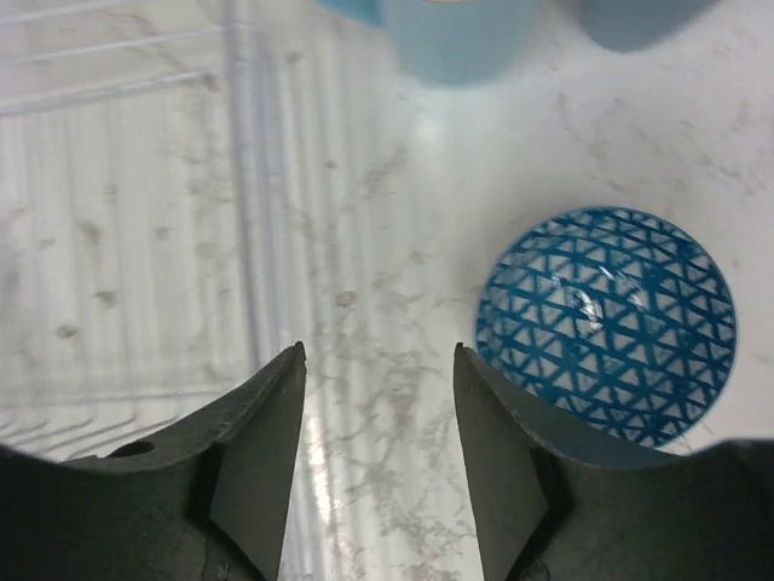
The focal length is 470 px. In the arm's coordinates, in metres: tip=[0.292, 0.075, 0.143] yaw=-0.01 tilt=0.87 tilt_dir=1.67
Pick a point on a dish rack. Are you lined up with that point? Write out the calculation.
Dish rack: pixel (138, 314)
Spot straight below the gripper: (409, 326)
Gap right in the image ≈ -0.177 m
Gap up in the image ≈ 0.006 m
Image right, in the arm's axes = (cos(yaw), sin(yaw)) = (cos(-0.01), sin(-0.01)) = (1.000, -0.010)
Image up, in the arm's axes = (-sin(yaw), cos(yaw)) = (0.010, 1.000)
Move = gap right · image right + gap up · image up = -0.177 · (1.000, -0.010) + 0.006 · (0.010, 1.000) = (-0.177, 0.008) m
Goal = tip + move = (0.292, 0.075) + (-0.177, 0.008) = (0.115, 0.083) m
Distance to move = √((-0.177)² + 0.008²) = 0.177 m
Lined up (within 0.02 m)? 0.177 ≥ 0.02, so no
